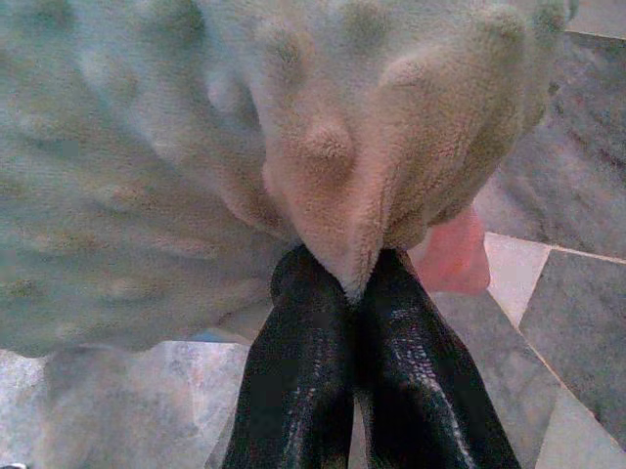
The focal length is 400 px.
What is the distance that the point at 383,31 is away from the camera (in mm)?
67

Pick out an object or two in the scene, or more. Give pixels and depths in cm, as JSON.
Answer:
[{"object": "pillow", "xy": [195, 148], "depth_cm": 7.8}]

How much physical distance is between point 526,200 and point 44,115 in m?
0.520

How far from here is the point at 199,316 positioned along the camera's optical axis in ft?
0.377

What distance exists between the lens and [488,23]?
6.4 cm

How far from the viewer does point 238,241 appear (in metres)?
0.099

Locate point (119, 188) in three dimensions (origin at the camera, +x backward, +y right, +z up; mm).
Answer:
(-88, -43, 9)

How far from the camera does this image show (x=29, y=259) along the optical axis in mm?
97

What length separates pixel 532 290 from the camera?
46.4 cm

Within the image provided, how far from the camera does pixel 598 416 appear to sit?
1.400 feet

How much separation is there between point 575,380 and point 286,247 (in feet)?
1.562

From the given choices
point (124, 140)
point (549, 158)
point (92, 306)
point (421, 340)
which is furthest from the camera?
point (549, 158)

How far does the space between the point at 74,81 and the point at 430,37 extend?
6.7 centimetres

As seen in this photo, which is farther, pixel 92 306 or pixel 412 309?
pixel 92 306

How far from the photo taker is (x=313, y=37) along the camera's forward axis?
0.066m

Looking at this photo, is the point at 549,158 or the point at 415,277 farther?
the point at 549,158

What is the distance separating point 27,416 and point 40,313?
0.449 meters

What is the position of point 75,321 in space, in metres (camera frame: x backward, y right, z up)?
(-0.111, -0.067, -0.026)
